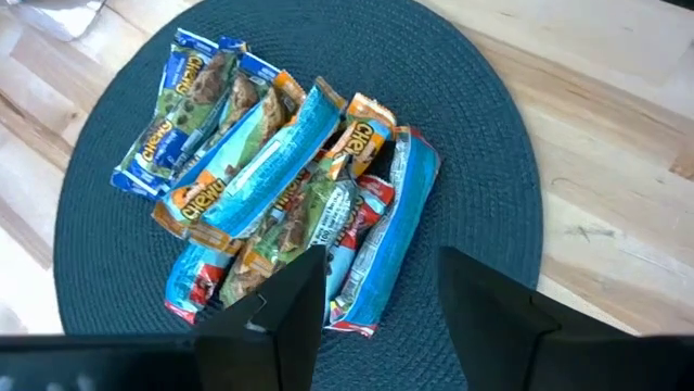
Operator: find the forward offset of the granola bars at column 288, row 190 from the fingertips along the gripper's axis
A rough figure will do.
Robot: 12 cm
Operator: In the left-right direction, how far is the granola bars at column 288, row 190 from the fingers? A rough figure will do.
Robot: 5 cm left
